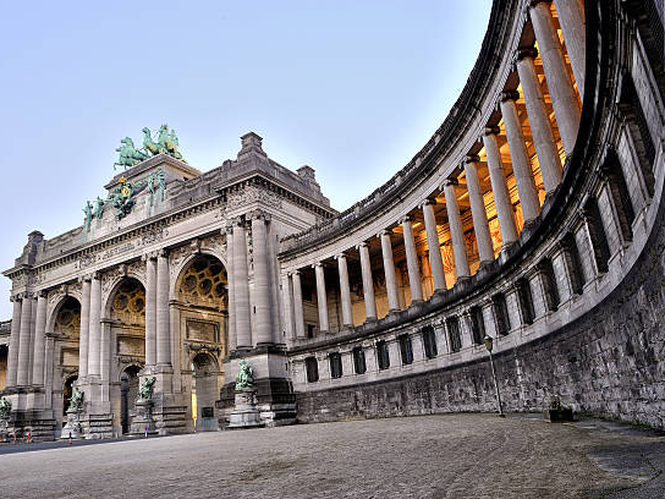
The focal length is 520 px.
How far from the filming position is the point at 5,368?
2657 inches

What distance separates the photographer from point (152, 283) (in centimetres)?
4343

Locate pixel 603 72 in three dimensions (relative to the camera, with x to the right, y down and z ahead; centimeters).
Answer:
(431, -281, 826)

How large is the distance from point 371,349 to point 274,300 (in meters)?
8.19

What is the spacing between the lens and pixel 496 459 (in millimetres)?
7371

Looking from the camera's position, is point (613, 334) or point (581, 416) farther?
point (581, 416)

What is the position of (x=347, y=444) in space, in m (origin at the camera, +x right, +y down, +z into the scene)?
(0.36, 4.59, 12.29)

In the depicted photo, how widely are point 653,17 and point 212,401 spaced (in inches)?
1715

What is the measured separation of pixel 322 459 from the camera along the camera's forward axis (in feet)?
31.3

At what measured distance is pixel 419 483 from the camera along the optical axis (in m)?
5.92

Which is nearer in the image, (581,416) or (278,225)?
(581,416)

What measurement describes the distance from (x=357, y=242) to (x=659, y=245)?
1136 inches

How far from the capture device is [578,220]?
12843 mm

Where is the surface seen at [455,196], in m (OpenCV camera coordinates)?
(6.41, -2.77, 27.16)

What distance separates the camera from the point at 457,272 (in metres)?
26.5

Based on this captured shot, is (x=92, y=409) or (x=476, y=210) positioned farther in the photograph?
(x=92, y=409)

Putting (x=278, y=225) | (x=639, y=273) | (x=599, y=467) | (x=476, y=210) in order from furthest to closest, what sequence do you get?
1. (x=278, y=225)
2. (x=476, y=210)
3. (x=639, y=273)
4. (x=599, y=467)

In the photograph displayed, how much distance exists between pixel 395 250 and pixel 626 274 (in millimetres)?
31735

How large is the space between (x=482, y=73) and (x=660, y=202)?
1742 centimetres

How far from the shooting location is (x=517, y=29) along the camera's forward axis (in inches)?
747

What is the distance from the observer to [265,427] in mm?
32519

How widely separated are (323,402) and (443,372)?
11.2 m

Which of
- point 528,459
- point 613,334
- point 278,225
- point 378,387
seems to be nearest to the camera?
point 528,459
